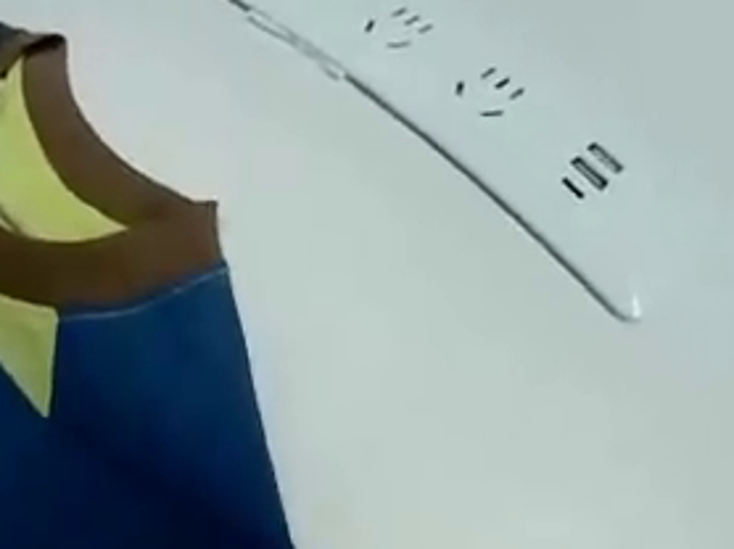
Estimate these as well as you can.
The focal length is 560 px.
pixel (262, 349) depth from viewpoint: 14.0 cm.
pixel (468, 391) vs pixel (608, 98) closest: Pixel (468, 391).
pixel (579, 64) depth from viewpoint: 19.5 cm.
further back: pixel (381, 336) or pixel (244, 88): Pixel (244, 88).
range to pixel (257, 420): 12.8 cm.
